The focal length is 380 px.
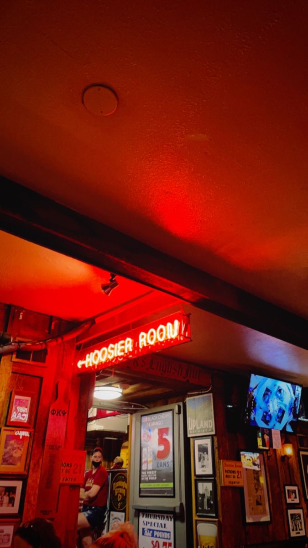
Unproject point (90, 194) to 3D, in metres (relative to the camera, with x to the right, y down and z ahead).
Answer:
(-0.41, -0.51, 2.45)

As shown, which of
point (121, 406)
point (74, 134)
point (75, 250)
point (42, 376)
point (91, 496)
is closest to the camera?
point (74, 134)

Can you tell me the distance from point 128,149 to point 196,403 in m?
5.15

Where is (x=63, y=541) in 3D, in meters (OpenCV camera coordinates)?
(-0.85, 2.49, 3.58)

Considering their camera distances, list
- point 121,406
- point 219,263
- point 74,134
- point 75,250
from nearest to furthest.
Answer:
point 74,134, point 75,250, point 219,263, point 121,406

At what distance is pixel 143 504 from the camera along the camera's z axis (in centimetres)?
666

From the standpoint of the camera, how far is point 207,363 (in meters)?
6.07

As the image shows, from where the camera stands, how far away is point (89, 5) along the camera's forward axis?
1458mm

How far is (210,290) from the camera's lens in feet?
10.7

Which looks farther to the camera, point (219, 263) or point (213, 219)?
point (219, 263)

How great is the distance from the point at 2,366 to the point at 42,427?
0.71m

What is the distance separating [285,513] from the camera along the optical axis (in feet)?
20.9

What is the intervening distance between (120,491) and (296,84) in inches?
339

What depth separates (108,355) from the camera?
12.3 feet

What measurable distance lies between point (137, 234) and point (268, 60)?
4.85ft

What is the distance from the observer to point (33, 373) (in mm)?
3867

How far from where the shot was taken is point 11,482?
11.1 ft

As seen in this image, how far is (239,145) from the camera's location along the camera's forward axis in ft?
6.82

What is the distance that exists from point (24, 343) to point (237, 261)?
221 centimetres

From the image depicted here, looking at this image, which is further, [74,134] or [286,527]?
[286,527]

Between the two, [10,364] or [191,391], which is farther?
[191,391]

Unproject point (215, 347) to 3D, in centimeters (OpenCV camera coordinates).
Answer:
(84, 101, 529)

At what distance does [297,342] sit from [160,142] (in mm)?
2932
